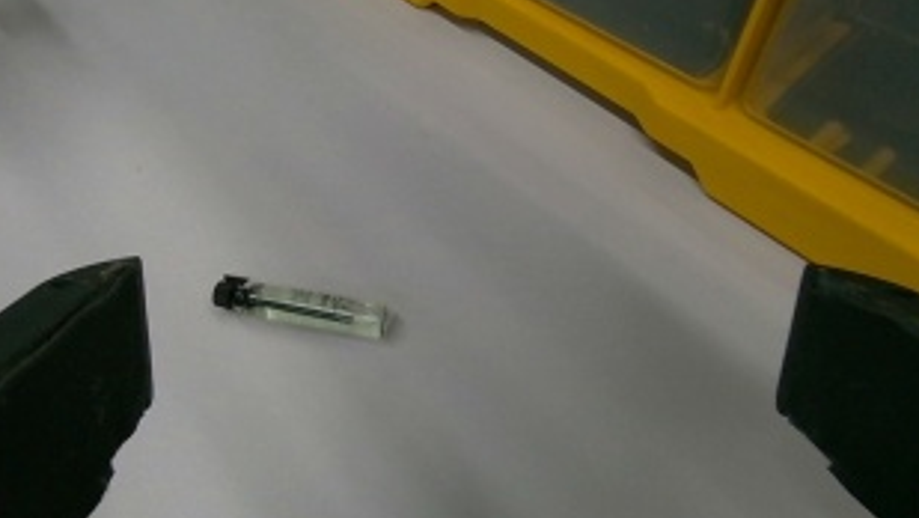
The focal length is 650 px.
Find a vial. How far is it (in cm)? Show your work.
Pixel: (301, 308)
Opposite edges: (216, 291), (388, 324)
Apparent size = √((388 - 216)² + (324 - 291)²) = 175 px
Actual size ≈ 5.2 cm
Depth = focal length × actual size / apparent size = 650 × 5.2 / 175 = 19.3 cm
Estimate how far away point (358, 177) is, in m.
0.226
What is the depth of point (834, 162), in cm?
18.3
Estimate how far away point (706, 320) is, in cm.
18.4
